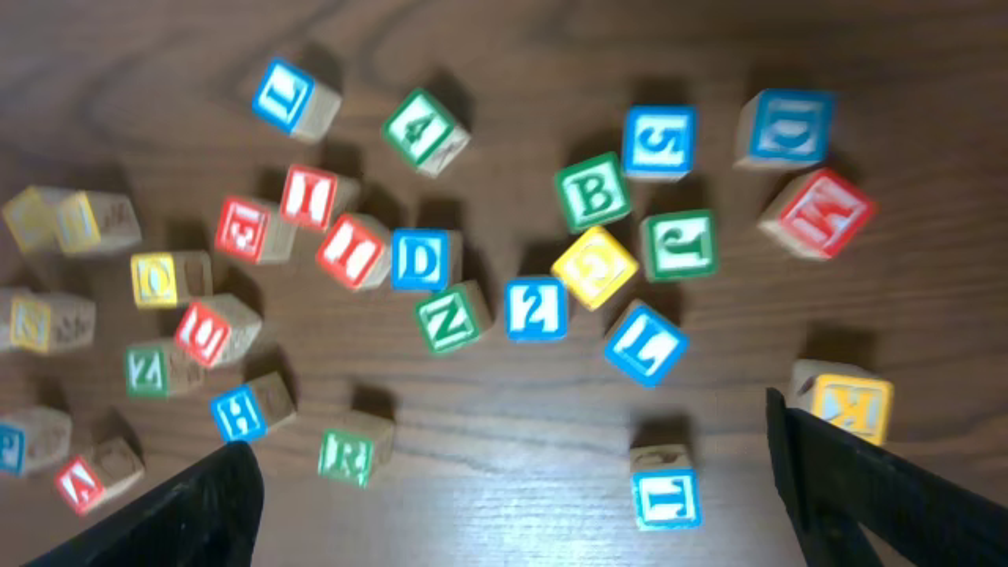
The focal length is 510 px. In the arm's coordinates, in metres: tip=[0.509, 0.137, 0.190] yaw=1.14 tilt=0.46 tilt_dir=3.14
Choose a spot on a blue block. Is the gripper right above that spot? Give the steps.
Blue block: pixel (533, 293)
Going straight down, the gripper lands at: (570, 338)
Gap right in the image ~ -0.016 m
Gap up in the image ~ 0.026 m
Image right, in the arm's axes = (cos(yaw), sin(yaw)) = (cos(1.14), sin(1.14)) = (0.418, 0.909)
Image up, in the arm's axes = (-sin(yaw), cos(yaw)) = (-0.909, 0.418)
Move = gap right * image right + gap up * image up = -0.016 * (0.418, 0.909) + 0.026 * (-0.909, 0.418) = (-0.030, -0.004) m
Target = tip + move = (0.509, 0.137) + (-0.030, -0.004) = (0.479, 0.133) m
Distance to move = sqrt((-0.030)**2 + (-0.004)**2) = 0.030 m
Lined up (within 0.02 m)? 0.030 >= 0.02, so no
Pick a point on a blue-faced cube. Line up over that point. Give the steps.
Blue-faced cube: pixel (659, 133)
Going straight down, the gripper lands at: (570, 338)
Gap right in the image ~ 0.044 m
Gap up in the image ~ 0.101 m
Image right, in the arm's axes = (cos(yaw), sin(yaw)) = (cos(1.14), sin(1.14)) = (0.418, 0.909)
Image up, in the arm's axes = (-sin(yaw), cos(yaw)) = (-0.909, 0.418)
Move = gap right * image right + gap up * image up = 0.044 * (0.418, 0.909) + 0.101 * (-0.909, 0.418) = (-0.073, 0.082) m
Target = tip + move = (0.509, 0.137) + (-0.073, 0.082) = (0.436, 0.219) m
Distance to move = sqrt((-0.073)**2 + 0.082**2) = 0.110 m
Already lined up (within 0.02 m)? 0.110 >= 0.02, so no
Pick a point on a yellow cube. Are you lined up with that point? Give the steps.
Yellow cube: pixel (596, 265)
Going straight down, the gripper lands at: (570, 338)
Gap right in the image ~ 0.015 m
Gap up in the image ~ 0.040 m
Image right, in the arm's axes = (cos(yaw), sin(yaw)) = (cos(1.14), sin(1.14)) = (0.418, 0.909)
Image up, in the arm's axes = (-sin(yaw), cos(yaw)) = (-0.909, 0.418)
Move = gap right * image right + gap up * image up = 0.015 * (0.418, 0.909) + 0.040 * (-0.909, 0.418) = (-0.030, 0.030) m
Target = tip + move = (0.509, 0.137) + (-0.030, 0.030) = (0.479, 0.167) m
Distance to move = sqrt((-0.030)**2 + 0.030**2) = 0.042 m
Lined up (within 0.02 m)? 0.042 >= 0.02, so no
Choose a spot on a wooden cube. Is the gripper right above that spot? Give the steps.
Wooden cube: pixel (355, 454)
Going straight down, the gripper lands at: (570, 338)
Gap right in the image ~ -0.115 m
Gap up in the image ~ -0.065 m
Image right, in the arm's axes = (cos(yaw), sin(yaw)) = (cos(1.14), sin(1.14)) = (0.418, 0.909)
Image up, in the arm's axes = (-sin(yaw), cos(yaw)) = (-0.909, 0.418)
Move = gap right * image right + gap up * image up = -0.115 * (0.418, 0.909) + (-0.065) * (-0.909, 0.418) = (0.011, -0.132) m
Target = tip + move = (0.509, 0.137) + (0.011, -0.132) = (0.520, 0.005) m
Distance to move = sqrt(0.011**2 + (-0.132)**2) = 0.132 m
Lined up (within 0.02 m)? 0.132 >= 0.02, so no
